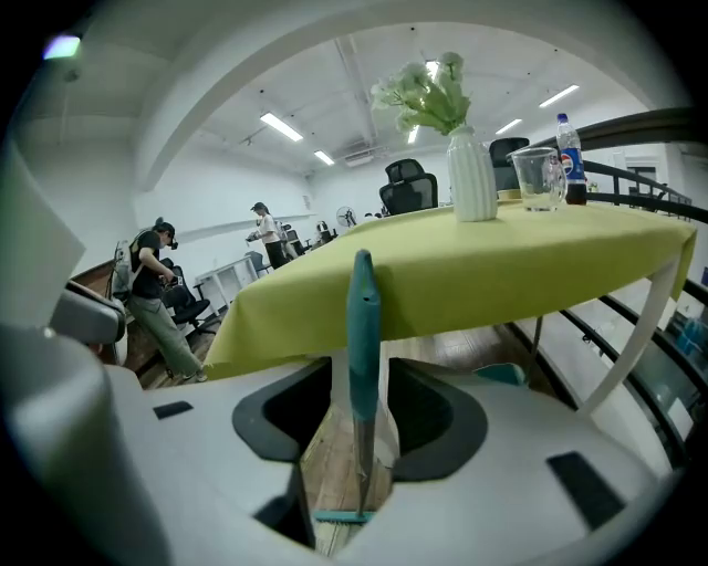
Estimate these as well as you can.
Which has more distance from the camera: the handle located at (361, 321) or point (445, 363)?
Point (445, 363).
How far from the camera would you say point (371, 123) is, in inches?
Around 138.4 inches.
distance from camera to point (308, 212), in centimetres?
Around 547.0 centimetres.
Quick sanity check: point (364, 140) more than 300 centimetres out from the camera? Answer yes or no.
Yes.
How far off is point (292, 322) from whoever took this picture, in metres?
Around 0.113 metres.
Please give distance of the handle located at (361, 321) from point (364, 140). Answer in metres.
Around 6.232 metres.
